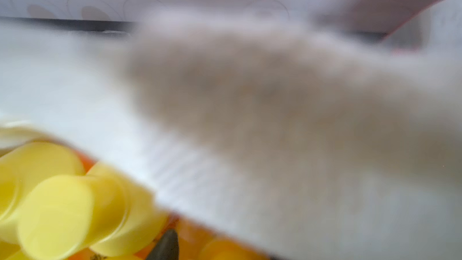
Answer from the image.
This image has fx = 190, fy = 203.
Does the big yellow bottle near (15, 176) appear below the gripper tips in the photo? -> No.
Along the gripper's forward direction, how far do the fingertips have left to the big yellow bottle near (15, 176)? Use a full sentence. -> Looking down the gripper's axis, the fingertips are behind the big yellow bottle near (15, 176) by 1.2 centimetres.
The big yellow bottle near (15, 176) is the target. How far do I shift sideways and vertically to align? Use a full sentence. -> In the plane perpendicular to the gripper's axis, the tool must move to align with the big yellow bottle near (15, 176) by 10.3 centimetres left and 2.5 centimetres up.
